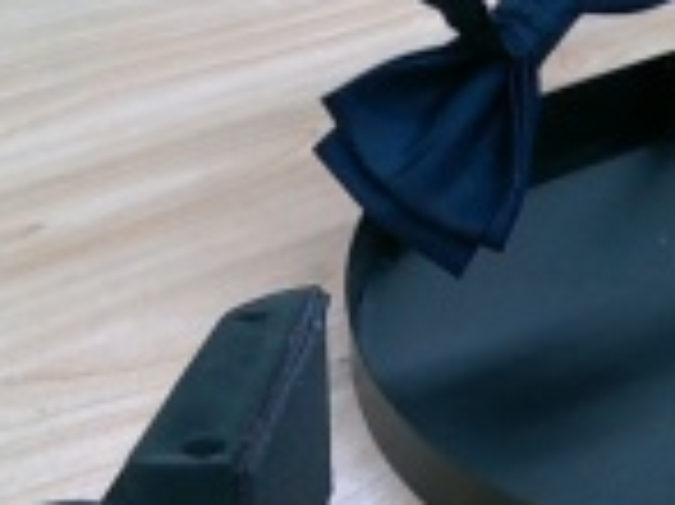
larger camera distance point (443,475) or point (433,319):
point (433,319)
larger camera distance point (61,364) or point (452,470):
point (61,364)
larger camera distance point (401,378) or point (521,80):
point (401,378)
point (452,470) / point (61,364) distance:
12.2 centimeters
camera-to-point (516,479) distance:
25.6 centimeters
